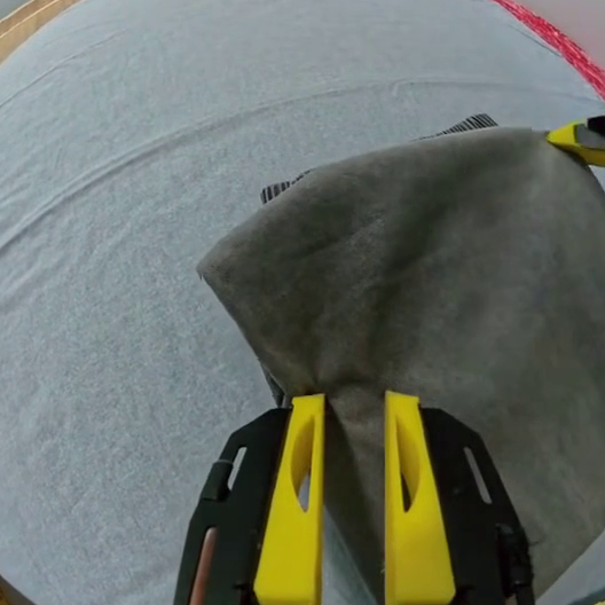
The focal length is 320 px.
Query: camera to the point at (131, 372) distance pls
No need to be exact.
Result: 0.17 m
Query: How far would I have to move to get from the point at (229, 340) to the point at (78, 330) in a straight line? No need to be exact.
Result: 0.10 m
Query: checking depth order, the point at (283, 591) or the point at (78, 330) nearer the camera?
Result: the point at (283, 591)
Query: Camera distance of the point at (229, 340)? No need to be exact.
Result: 0.18 m
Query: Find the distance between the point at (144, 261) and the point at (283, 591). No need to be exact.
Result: 0.19 m
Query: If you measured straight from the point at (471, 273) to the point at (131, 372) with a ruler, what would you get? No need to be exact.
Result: 0.20 m
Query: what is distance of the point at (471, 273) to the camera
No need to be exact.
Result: 0.18 m
